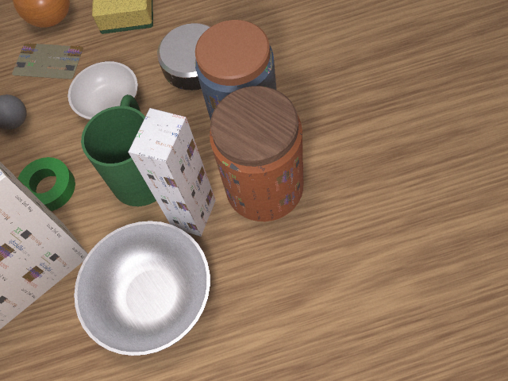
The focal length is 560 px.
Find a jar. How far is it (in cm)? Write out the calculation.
Pixel: (259, 152)
Opposite edges: (214, 155), (301, 152)
Apparent size = sqrt((301 - 214)**2 + (155 - 152)**2) = 87 px
Physical size ~ 8.2 cm
Depth = focal length * physical size / apparent size = 560 * 8.2 / 87 = 52.8 cm
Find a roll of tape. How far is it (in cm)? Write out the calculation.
Pixel: (45, 171)
Opposite edges: (32, 162), (69, 198)
Apparent size = sqrt((69 - 32)**2 + (198 - 162)**2) = 52 px
Physical size ~ 6.3 cm
Depth = focal length * physical size / apparent size = 560 * 6.3 / 52 = 67.8 cm
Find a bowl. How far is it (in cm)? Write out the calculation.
Pixel: (101, 88)
Opposite edges: (69, 102), (133, 72)
Apparent size = sqrt((133 - 69)**2 + (102 - 72)**2) = 71 px
Physical size ~ 8.5 cm
Depth = focal length * physical size / apparent size = 560 * 8.5 / 71 = 67.0 cm
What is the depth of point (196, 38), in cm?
69.8
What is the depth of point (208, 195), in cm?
60.5
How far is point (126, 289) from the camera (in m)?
0.60
